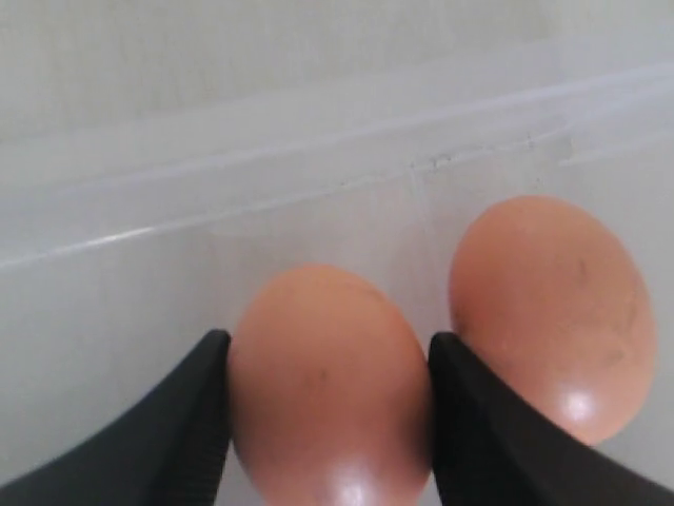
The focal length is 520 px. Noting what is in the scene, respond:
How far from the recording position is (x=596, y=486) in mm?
65

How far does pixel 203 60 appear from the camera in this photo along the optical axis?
142 mm

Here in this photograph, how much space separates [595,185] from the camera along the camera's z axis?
163mm

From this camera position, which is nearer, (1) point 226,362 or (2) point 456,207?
(1) point 226,362

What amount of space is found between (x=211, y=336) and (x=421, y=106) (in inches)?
3.58

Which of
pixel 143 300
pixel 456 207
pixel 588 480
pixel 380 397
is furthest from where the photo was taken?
pixel 456 207

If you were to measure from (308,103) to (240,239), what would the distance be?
43mm

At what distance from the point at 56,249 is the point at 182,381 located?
0.060m

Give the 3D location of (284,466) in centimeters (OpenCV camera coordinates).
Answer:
(-0.9, 4.1, 9.2)

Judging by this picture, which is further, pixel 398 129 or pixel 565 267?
pixel 398 129

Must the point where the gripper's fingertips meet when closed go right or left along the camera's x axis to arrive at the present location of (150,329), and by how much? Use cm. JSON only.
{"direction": "left", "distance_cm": 4.6}

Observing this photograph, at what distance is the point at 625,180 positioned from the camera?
167mm

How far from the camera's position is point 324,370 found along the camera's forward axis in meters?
0.093

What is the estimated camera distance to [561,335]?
0.107 meters

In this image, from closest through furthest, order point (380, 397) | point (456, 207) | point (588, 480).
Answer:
point (588, 480)
point (380, 397)
point (456, 207)

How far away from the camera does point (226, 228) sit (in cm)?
13.8

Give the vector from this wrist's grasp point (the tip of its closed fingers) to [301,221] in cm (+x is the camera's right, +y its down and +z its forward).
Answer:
(-0.9, -3.4, 2.3)

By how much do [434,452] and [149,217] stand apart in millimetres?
89

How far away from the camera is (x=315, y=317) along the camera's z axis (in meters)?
0.098

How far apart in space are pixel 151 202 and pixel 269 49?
5.4 cm

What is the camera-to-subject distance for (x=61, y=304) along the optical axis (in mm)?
127

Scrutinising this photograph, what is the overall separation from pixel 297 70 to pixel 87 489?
11.7 cm

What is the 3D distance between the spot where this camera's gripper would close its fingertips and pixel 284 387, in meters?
0.028

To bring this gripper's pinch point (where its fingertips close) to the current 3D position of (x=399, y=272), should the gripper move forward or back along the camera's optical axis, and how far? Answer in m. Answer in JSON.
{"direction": "forward", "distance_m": 0.027}

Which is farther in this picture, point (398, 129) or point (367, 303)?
point (398, 129)

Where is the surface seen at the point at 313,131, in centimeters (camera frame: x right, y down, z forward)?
(-0.6, -2.8, 14.7)

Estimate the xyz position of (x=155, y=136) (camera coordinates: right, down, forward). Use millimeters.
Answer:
(-47, -25, 137)
